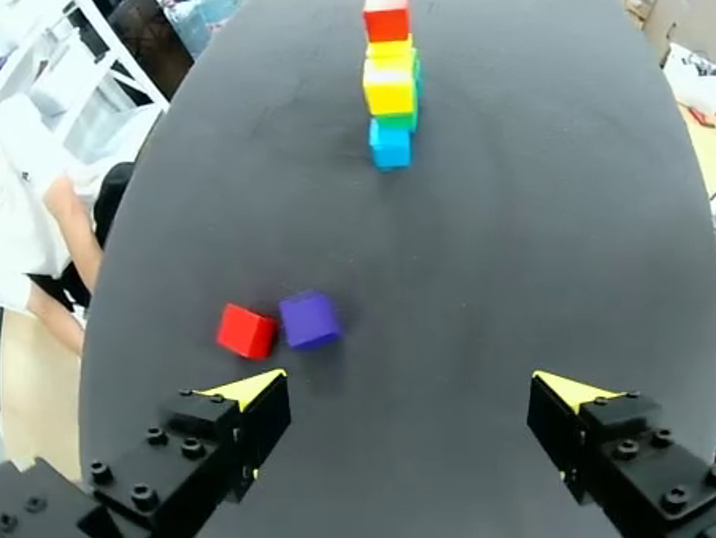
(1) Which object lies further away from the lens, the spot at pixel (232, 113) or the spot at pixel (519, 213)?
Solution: the spot at pixel (232, 113)
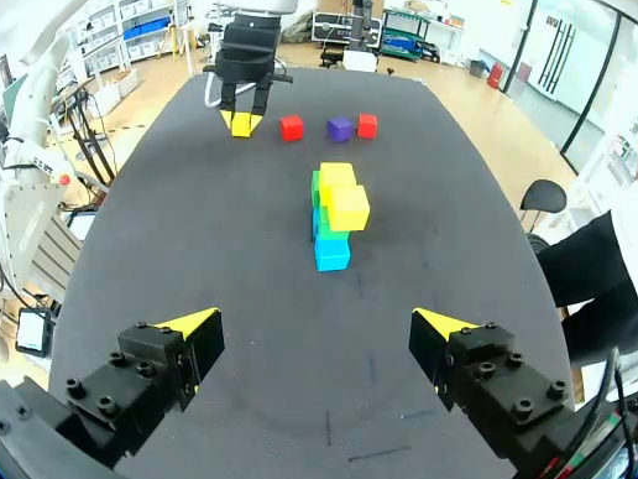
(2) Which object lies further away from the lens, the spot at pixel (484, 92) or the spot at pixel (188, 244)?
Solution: the spot at pixel (484, 92)
